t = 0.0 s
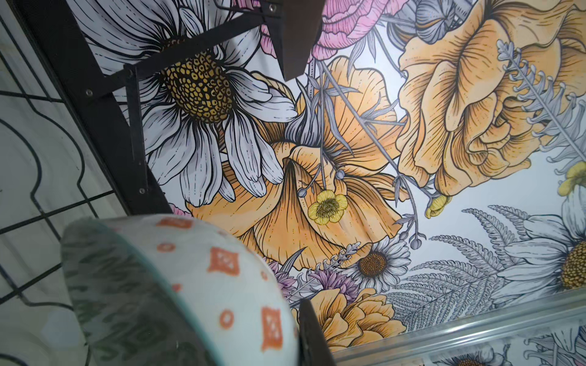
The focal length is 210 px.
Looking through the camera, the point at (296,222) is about 35 cm away.
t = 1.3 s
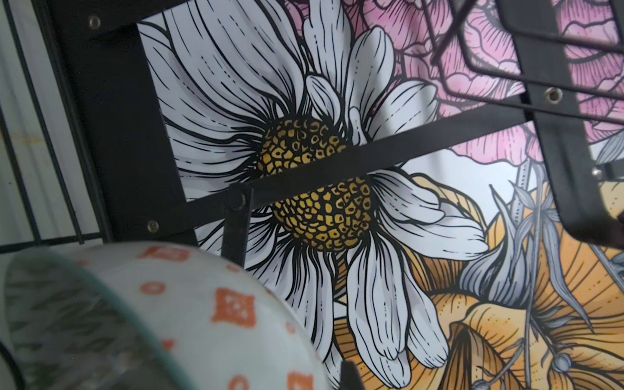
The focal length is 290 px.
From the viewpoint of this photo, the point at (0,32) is 14 cm away.
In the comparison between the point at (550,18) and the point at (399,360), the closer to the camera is the point at (550,18).
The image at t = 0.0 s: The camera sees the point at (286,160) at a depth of 31 cm.
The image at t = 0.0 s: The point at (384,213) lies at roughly 35 cm from the camera.
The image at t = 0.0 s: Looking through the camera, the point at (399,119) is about 30 cm away.
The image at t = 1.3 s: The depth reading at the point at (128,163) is 15 cm.
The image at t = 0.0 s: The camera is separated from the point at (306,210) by 34 cm.
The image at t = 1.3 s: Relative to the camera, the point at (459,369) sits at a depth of 22 cm.
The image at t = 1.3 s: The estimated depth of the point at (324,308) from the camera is 23 cm.
